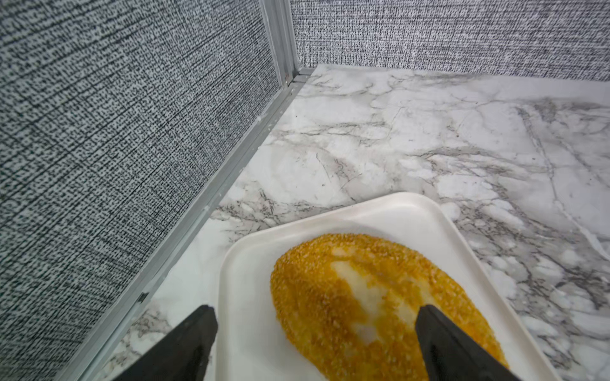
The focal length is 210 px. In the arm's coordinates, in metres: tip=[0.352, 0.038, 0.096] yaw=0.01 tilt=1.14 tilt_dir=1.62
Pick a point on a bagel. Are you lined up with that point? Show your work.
Bagel: at (329, 290)
Where the gripper would land, going straight down: (317, 328)
Offset right in the picture ≈ 0.008 m
Offset up in the picture ≈ 0.018 m
Picture right, in the arm's axes = (cos(yaw), sin(yaw)) = (cos(0.01), sin(0.01)) = (1.000, 0.010)
Picture up, in the arm's axes = (-sin(yaw), cos(yaw)) = (-0.010, 1.000)
Move = offset right * picture right + offset up * picture up = 0.008 * (1.000, 0.010) + 0.018 * (-0.010, 1.000) = (0.008, 0.018) m
Target = tip + move = (0.352, 0.038) + (0.008, 0.018) = (0.360, 0.056) m
Distance to move = sqrt(0.008^2 + 0.018^2) = 0.01970 m
Lined up (within 0.02 m)? 0.01970 < 0.02, so yes
